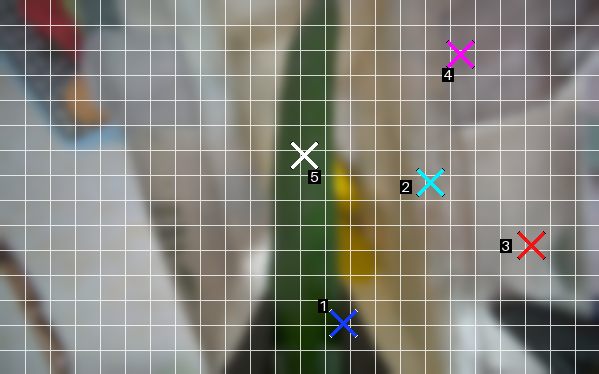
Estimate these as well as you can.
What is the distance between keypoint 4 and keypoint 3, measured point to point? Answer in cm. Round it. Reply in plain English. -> Taking depth into account, keypoint 4 and keypoint 3 are 7 centimetres apart.
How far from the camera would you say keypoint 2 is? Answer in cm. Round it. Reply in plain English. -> The distance from the camera to keypoint 2 is 9 centimetres.
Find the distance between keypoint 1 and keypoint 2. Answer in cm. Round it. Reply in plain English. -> Keypoint 2 lies at a distance from keypoint 1 of about 7 centimetres.
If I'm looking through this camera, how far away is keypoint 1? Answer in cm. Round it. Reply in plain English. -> The camera sees keypoint 1 at a depth of 7 centimetres.
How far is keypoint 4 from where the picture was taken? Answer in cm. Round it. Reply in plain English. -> In camera coordinates, keypoint 4 has a depth of 7 centimetres.
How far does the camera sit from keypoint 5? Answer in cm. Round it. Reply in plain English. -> The camera's distance to keypoint 5 comes out to 7 centimetres.
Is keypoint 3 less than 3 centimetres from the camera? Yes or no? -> No
